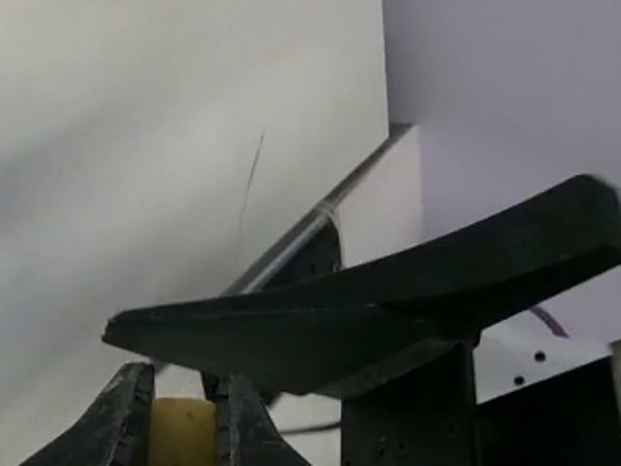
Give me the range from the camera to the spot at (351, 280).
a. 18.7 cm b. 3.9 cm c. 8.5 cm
a.
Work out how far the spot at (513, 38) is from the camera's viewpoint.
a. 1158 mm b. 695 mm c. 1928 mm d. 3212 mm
b.
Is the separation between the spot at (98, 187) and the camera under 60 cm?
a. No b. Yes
b.
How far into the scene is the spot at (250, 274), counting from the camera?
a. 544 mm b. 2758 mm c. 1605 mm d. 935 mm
a.
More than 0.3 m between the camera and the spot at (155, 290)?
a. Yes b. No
a.
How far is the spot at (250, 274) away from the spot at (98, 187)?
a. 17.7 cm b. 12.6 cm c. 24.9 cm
a.
